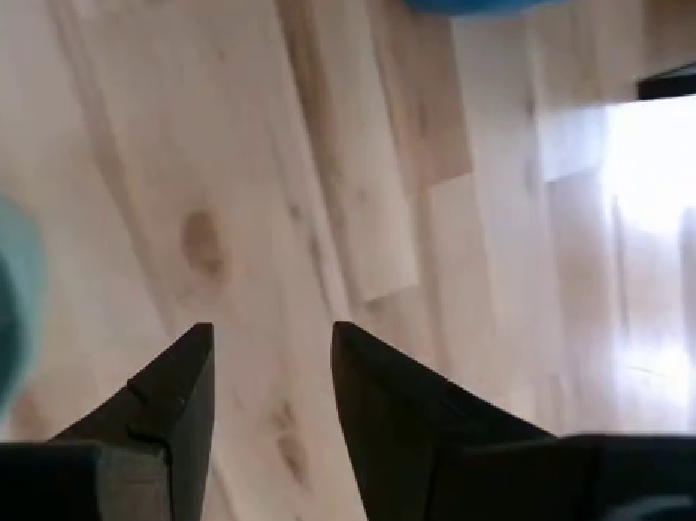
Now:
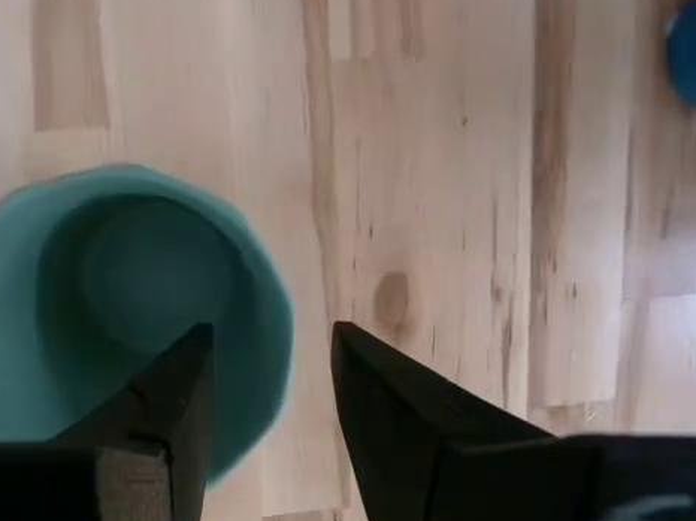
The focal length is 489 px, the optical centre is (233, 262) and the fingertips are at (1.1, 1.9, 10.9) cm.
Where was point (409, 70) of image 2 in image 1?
[157, 16]
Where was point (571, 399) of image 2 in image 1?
[384, 290]
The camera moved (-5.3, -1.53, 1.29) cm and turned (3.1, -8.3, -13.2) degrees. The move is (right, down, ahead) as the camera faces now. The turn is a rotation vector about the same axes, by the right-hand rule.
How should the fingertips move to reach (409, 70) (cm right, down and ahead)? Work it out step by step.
Match in image 1: (157, 16)
Lens distortion: small
Corrected for the turn = (157, 16) rotated by (-3.1, 8.3, 13.2) degrees = (282, 47)
Shift in x = 282 − 409 = -127 px
Pixels from centre = 282 − 233 = 49 px
Depth = (focal length × move right − pixels from centre × move ahead) / shift = (489 × (-5.3) − 49 × 1.29) / (-127) = (-2591.7 − 63.21) / (-127) = -2654.91 / (-127) = 20.9 cm
Right of the camera = (x − centre x) × depth / focal length = (409 − 233) × 20.9 / 489 = 7.5 cm
Down from the camera = (y − centre y) × depth / focal length = (70 − 262) × 20.9 / 489 = -8.2 cm
From the fingertips = (right, down, depth) − fingertips = (7.5, -8.2, 20.9) − (1.1, 1.9, 10.9) = (6.4, -10.1, 10.0) cm
Would the fingertips close on that exact spot? no
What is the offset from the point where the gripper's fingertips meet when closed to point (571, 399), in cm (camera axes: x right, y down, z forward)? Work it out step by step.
Match in image 1: (384, 290)
Lens distortion: small
Corrected for the turn = (384, 290) rotated by (-3.1, 8.3, 13.2) degrees = (452, 363)
Shift in x = 452 − 571 = -119 px
Pixels from centre = 452 − 233 = 219 px
Depth = (focal length × move right − pixels from centre × move ahead) / shift = (489 × (-5.3) − 219 × 1.29) / (-119) = (-2591.7 − 282.51) / (-119) = -2874.21 / (-119) = 24.2 cm
Right of the camera ≈ 17.0 cm
Down from the camera ≈ 6.8 cm
From the fingertips = (right, down, depth) − fingertips = (17.0, 6.8, 24.2) − (1.1, 1.9, 10.9) = (15.9, 4.9, 13.3) cm
Would the fingertips close on that exact spot? no
